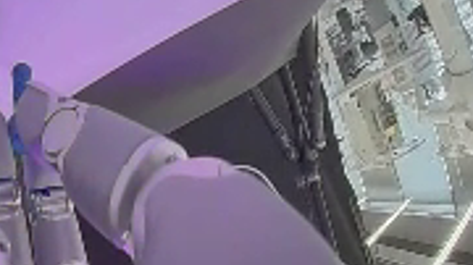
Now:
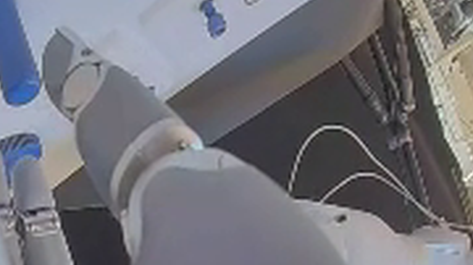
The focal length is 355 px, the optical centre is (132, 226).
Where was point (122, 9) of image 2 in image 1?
out of view
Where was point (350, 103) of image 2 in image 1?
[257, 139]
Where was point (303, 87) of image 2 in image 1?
[205, 116]
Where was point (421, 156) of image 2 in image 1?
[322, 190]
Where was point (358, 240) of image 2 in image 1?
out of view
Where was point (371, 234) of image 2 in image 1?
out of view
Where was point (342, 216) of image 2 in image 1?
out of view
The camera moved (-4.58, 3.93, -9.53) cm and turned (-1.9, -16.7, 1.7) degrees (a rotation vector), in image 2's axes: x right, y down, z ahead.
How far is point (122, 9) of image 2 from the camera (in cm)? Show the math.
Same point in image 1: out of view, so can't triangulate
Depth ≈ 19.3 cm
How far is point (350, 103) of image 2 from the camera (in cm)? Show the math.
Same point in image 1: (257, 139)
Lens distortion: too large to triangulate
Depth ≈ 67.6 cm
